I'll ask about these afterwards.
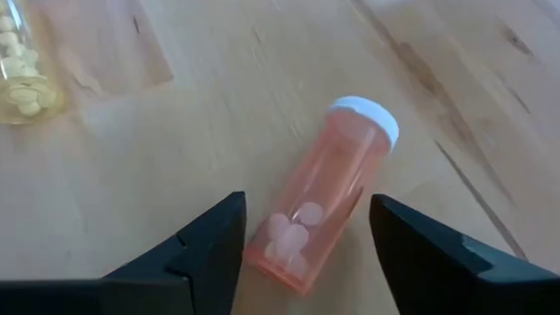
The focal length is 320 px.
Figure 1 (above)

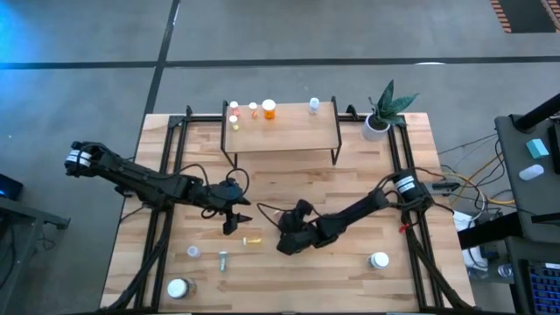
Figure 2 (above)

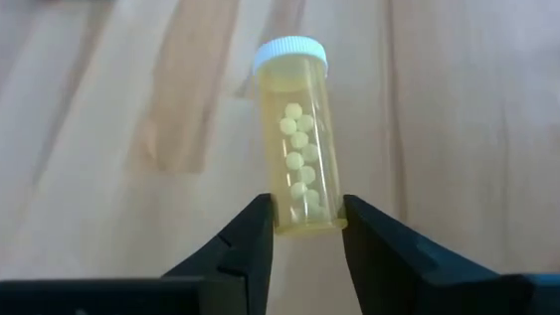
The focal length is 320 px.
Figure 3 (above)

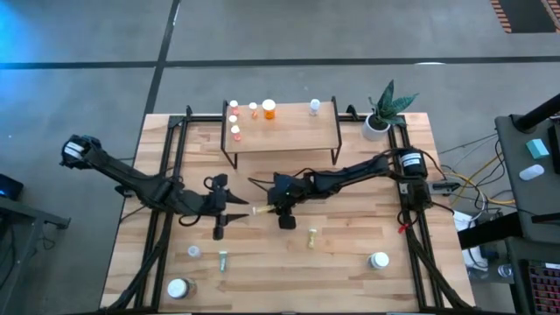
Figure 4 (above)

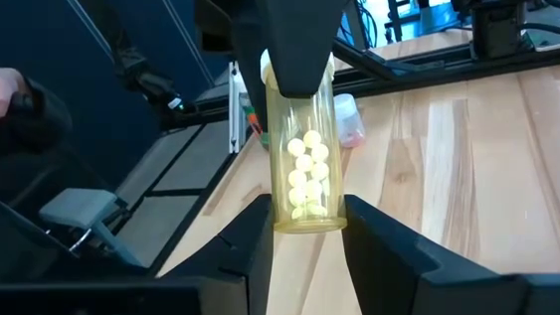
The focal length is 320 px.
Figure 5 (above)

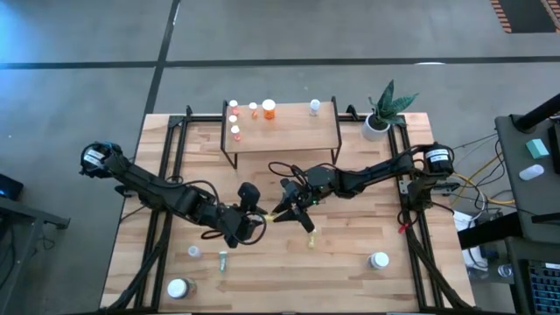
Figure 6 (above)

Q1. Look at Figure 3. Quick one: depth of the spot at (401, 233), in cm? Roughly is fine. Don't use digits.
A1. Eight centimetres

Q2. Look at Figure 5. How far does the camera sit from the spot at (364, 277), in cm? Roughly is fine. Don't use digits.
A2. Eight centimetres

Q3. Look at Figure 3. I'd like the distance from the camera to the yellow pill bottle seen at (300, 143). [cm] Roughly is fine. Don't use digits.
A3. Nine centimetres

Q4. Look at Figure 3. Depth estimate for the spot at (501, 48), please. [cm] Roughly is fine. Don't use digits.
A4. Nineteen centimetres

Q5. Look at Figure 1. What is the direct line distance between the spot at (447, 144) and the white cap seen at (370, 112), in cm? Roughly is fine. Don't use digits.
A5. Five centimetres

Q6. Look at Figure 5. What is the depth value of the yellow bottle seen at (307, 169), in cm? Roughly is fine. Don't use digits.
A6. Ten centimetres

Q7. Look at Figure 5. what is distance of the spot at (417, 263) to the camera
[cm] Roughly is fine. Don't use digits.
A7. Six centimetres

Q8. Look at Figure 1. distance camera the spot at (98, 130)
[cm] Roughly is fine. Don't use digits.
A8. Eleven centimetres

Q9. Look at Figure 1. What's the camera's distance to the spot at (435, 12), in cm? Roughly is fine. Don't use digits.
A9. Sixteen centimetres

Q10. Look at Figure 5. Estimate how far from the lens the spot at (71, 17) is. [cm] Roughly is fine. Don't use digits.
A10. Two hundred twenty-four centimetres

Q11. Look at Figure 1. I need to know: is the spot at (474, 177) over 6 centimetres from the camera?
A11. Yes

